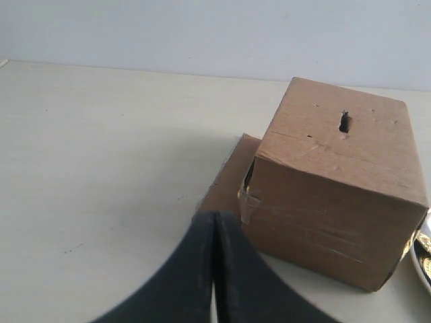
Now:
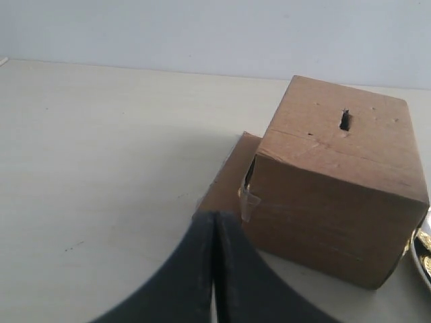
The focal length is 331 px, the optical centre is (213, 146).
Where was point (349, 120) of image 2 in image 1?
[349, 122]
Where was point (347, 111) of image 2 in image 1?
[346, 113]
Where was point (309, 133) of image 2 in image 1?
[308, 135]
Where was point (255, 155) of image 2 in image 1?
[254, 157]
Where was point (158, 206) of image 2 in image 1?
[158, 208]
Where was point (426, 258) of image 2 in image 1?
[426, 259]
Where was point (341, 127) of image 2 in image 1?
[340, 129]
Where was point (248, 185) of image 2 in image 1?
[248, 187]
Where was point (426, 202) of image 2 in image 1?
[425, 204]
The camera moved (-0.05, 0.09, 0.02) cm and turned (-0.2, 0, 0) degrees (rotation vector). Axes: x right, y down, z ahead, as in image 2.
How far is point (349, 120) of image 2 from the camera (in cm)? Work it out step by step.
In image 1: (349, 122)
Lens distortion: small
With the camera's turn undone = (349, 122) rotated by (0.2, 0, 0) degrees = (349, 121)
Parallax in y = 121 - 120 = 1 px, too small to triangulate
Depth by eye ~ 33.3 cm
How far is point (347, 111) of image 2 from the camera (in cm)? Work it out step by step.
In image 1: (346, 113)
Lens distortion: small
With the camera's turn undone = (346, 113) rotated by (0.2, 0, 0) degrees = (346, 112)
Parallax in x = 346 - 347 = -1 px, too small to triangulate
Depth by eye ~ 34.9 cm
